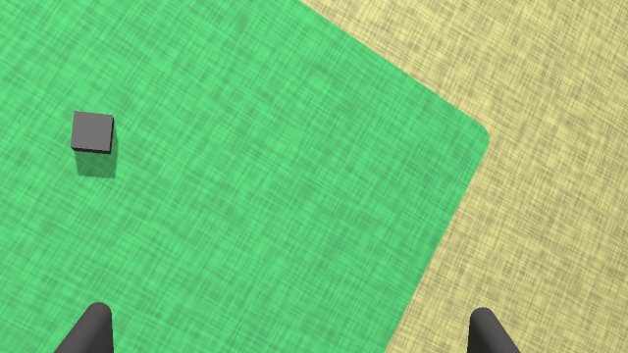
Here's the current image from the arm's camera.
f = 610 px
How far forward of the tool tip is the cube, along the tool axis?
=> 276 millimetres
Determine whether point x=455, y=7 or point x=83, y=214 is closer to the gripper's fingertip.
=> point x=83, y=214
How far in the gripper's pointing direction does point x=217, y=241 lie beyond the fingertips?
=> 298 millimetres
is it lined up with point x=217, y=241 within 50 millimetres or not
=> no
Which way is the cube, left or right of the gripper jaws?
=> left
